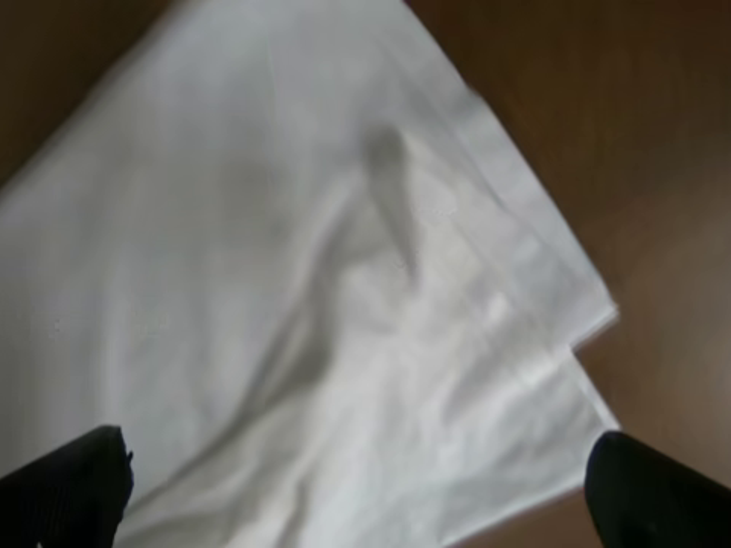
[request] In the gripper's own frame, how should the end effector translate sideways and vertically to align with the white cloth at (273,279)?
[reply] 0.047 m to the left, then 0.044 m down
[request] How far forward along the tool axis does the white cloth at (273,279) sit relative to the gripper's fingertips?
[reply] roughly 0.171 m
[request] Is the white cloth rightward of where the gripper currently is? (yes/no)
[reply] no
